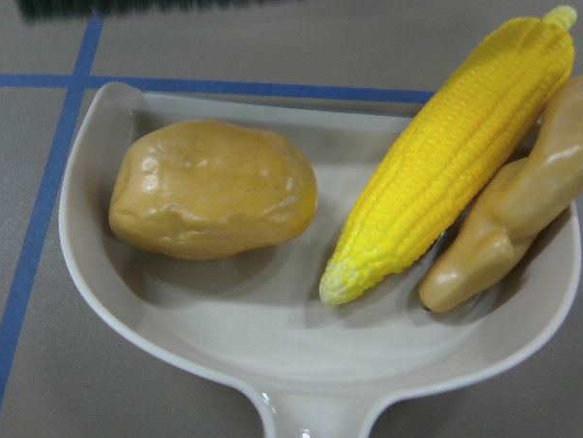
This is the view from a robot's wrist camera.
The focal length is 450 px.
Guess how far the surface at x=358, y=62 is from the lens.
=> Approx. 28.1 centimeters
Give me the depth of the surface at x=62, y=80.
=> Approx. 26.8 centimeters
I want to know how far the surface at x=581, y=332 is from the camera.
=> Approx. 21.5 centimeters
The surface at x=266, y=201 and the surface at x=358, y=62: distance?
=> Approx. 13.9 centimeters
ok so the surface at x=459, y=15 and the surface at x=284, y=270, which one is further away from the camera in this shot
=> The surface at x=459, y=15
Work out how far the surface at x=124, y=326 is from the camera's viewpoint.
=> Approx. 16.2 centimeters
